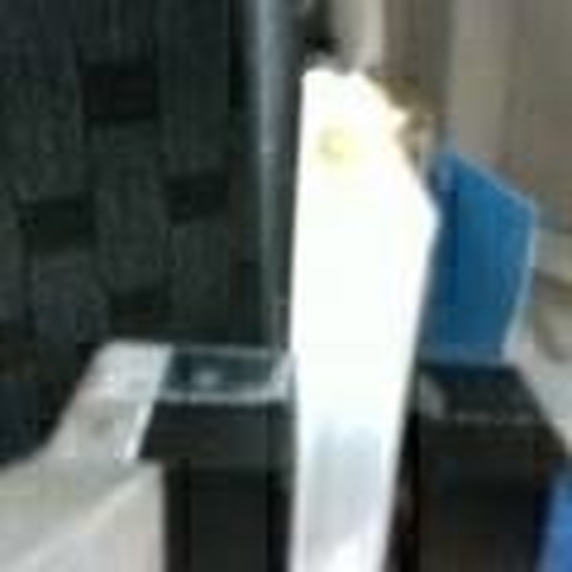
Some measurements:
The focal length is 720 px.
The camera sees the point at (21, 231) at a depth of 348 millimetres.
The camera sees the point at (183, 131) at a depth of 363 millimetres.
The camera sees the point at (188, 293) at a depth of 411 millimetres.
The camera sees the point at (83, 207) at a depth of 356 millimetres.
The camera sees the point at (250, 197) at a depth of 401 millimetres.
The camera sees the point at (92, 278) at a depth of 378 millimetres.
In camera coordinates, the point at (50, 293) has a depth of 371 millimetres.
